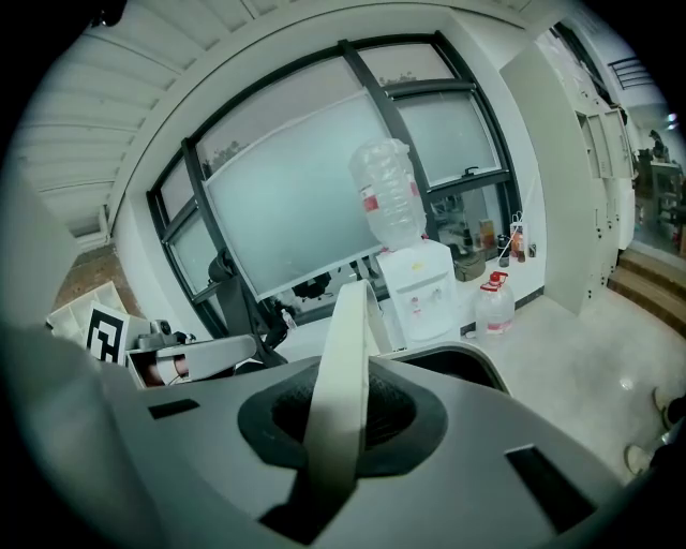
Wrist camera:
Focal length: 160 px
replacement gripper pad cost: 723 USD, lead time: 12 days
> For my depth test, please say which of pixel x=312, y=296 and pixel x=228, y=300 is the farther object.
Pixel x=312, y=296.
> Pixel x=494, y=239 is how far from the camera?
Somewhere near 50.3 inches.
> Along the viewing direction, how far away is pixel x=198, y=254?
Estimated at 52.8 inches.
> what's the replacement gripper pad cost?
723 USD
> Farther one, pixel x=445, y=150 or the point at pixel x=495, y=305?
Pixel x=445, y=150 is the farther one.
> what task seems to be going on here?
Unclear from this one frame
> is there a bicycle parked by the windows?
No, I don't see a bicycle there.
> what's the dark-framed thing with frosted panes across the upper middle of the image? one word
Window
